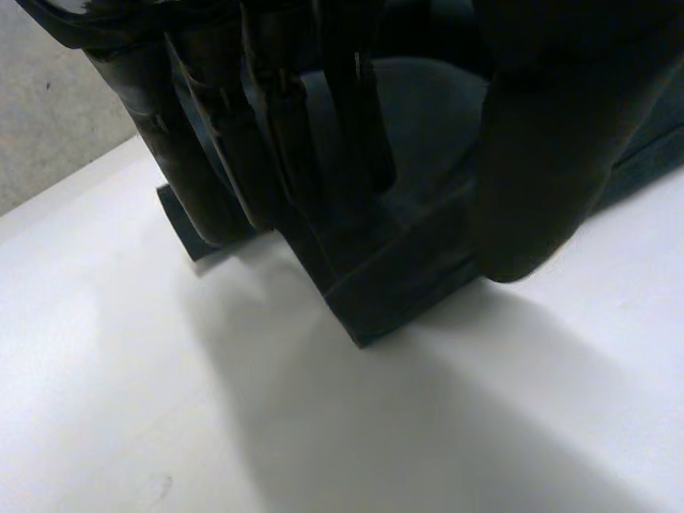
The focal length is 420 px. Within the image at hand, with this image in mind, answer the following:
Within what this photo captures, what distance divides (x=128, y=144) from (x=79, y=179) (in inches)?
3.13

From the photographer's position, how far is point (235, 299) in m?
0.184

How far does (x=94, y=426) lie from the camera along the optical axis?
159mm

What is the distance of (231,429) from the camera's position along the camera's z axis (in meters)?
0.136

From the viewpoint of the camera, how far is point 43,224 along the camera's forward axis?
41.4 centimetres

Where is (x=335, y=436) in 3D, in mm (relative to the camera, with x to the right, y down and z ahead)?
(-2, 52, 122)

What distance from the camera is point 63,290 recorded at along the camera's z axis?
26.3cm

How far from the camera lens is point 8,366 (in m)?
0.211

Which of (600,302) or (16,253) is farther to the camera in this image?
(16,253)

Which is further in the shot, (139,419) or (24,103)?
(24,103)

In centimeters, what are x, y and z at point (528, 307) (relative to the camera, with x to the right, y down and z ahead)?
(6.1, 1.5, 13.6)

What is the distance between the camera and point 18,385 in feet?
0.643

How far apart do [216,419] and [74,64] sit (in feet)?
1.883

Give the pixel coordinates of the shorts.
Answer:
[394, 267]

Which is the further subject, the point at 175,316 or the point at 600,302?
the point at 175,316

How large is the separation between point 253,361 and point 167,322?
0.062m

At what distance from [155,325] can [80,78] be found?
1.639 ft

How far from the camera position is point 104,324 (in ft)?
0.695
